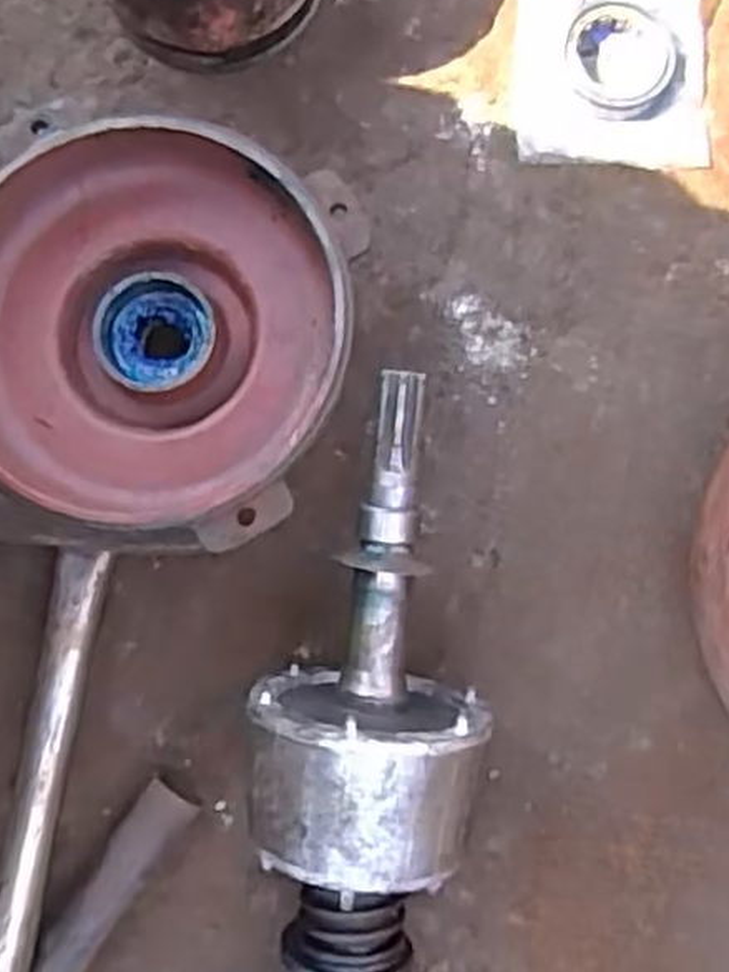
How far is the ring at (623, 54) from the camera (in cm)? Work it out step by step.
Opposite edges: (621, 3), (621, 119)
Physical span ~ 5.9 cm
Apparent span = 119 - 3 = 116 px
Focal length ~ 1020 px
Distance = focal length * physical span / apparent span = 1020 * 5.9 / 116 = 51.9 cm
